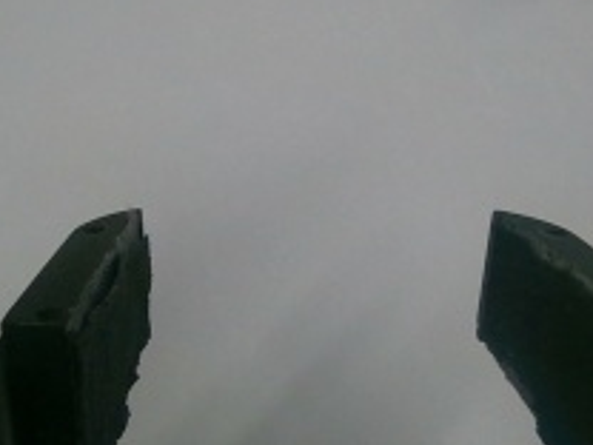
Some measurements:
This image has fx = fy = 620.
How far would I have to move to get from the surface at 260,169 to the surface at 543,44 in a straight line (millimeters)? Roughly is fine.
145
Would you say the surface at 75,69 sits under 140 mm away from the camera? True or false?
false
Is the surface at 568,315 less than 48 mm out from the lens? True or false?
false
i need the depth for the surface at 260,169
In millimeters, please. Roughly is fine.
218
